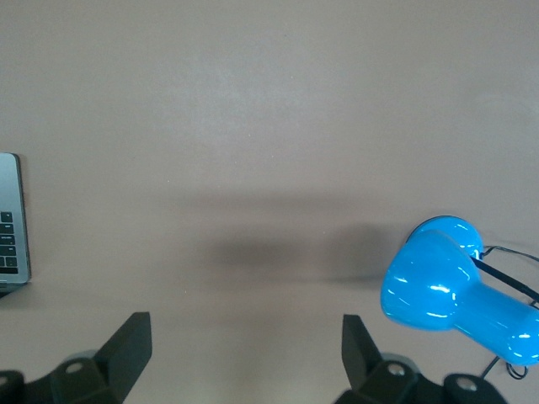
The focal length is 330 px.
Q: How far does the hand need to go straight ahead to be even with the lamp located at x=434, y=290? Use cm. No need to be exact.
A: 15 centimeters
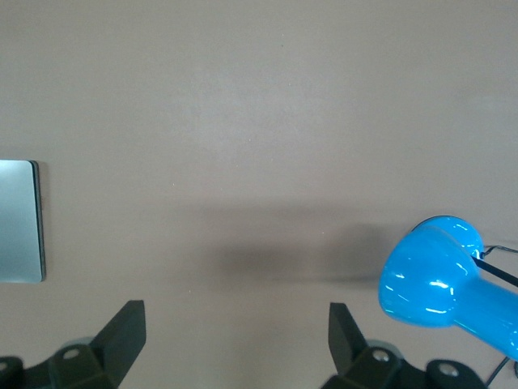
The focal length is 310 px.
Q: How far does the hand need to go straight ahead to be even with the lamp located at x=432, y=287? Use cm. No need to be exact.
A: 14 centimeters
